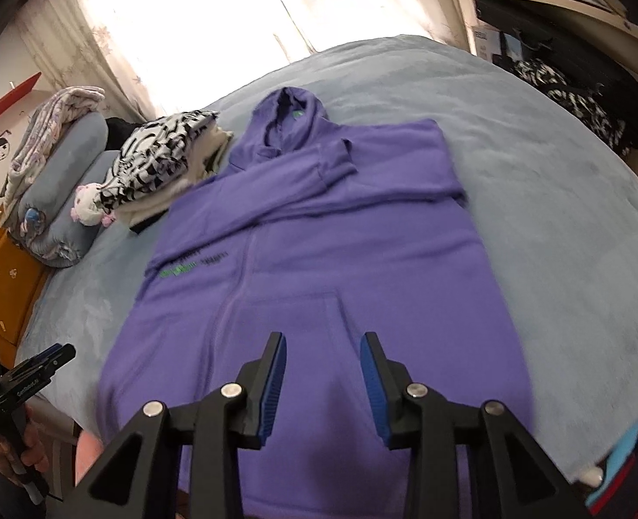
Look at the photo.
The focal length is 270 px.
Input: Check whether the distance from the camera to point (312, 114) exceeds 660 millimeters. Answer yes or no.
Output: No.
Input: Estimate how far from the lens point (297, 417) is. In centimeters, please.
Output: 16.5 centimeters, roughly.
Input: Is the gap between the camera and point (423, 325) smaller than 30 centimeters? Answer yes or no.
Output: Yes.
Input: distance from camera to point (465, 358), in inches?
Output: 6.0 inches or so.
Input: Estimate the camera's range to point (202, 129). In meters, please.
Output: 0.530 meters from the camera.
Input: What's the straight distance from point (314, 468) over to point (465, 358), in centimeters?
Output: 12.5 centimeters or so.
